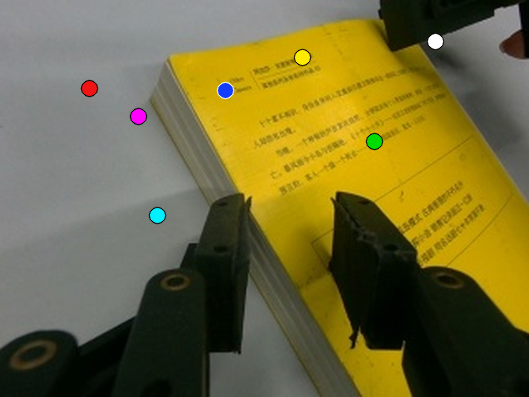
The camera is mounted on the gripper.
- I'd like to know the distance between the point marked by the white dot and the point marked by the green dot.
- I'd say 15.0 centimeters.
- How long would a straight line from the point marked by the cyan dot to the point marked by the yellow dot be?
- About 7.3 centimeters, straight-line.
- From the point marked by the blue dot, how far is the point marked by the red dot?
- roughly 4.7 centimeters
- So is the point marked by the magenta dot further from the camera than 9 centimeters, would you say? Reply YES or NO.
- YES
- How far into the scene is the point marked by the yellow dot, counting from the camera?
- It's 12.5 centimeters away.
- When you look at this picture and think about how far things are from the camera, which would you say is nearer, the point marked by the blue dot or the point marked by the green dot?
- It's the point marked by the blue dot.
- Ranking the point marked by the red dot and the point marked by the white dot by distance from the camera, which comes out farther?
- I think the point marked by the white dot.
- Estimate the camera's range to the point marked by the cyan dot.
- Close to 10.8 centimeters.
